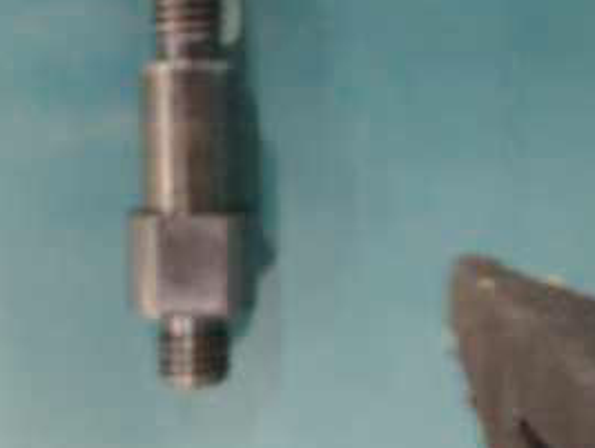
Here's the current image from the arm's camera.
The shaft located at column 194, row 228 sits 8.2 inches from the camera.
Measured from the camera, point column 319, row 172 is 8.6 inches away.
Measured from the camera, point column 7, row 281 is 8.6 inches away.
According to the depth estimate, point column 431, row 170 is 8.7 inches from the camera.
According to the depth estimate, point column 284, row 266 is 8.7 inches from the camera.
